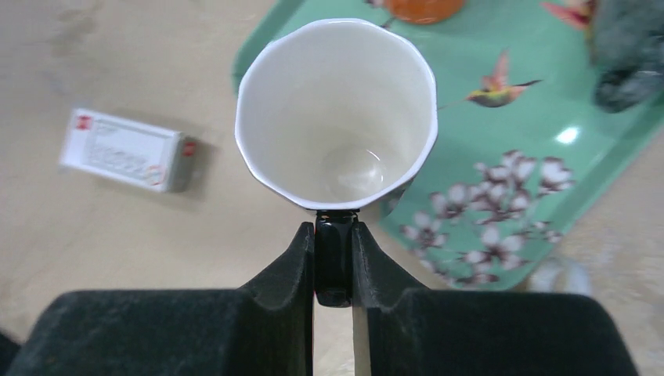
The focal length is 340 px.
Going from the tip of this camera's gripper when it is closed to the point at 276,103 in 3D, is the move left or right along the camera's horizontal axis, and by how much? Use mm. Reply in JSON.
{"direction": "left", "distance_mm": 26}

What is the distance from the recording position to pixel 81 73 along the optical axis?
1.149 feet

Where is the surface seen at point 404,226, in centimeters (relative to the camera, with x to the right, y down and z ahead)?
(5.6, 2.8, 28.8)

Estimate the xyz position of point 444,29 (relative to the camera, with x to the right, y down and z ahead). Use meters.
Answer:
(0.091, -0.141, 0.291)

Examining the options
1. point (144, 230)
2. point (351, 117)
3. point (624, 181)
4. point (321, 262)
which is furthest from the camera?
point (144, 230)

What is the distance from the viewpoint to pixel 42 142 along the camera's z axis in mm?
353

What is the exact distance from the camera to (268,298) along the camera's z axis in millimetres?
71

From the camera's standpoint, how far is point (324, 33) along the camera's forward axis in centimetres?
14.4

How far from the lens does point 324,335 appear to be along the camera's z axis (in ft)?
0.980

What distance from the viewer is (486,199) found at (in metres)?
0.280

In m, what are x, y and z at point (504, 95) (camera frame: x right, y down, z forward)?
(0.138, -0.082, 0.281)

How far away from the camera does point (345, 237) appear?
0.129m

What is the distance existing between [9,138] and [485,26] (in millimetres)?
489

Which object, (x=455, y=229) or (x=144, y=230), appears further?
(x=144, y=230)

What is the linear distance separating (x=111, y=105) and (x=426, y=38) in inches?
12.38

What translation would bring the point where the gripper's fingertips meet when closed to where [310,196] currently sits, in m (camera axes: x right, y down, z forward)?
(-0.012, -0.014, 0.015)

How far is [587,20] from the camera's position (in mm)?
274

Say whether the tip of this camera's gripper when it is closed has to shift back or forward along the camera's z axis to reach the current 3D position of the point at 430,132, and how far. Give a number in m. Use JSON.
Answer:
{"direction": "back", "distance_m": 0.020}

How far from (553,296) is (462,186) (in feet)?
0.861

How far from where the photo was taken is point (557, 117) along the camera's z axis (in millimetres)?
274

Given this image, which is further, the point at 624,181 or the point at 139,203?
the point at 139,203

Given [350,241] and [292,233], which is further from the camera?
[292,233]

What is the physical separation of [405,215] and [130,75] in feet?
1.004

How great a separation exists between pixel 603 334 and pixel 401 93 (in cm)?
12.8

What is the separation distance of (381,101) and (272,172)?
0.197 ft

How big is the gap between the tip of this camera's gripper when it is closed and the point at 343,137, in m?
0.055

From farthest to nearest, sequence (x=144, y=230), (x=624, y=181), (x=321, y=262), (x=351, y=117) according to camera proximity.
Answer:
1. (x=144, y=230)
2. (x=624, y=181)
3. (x=351, y=117)
4. (x=321, y=262)
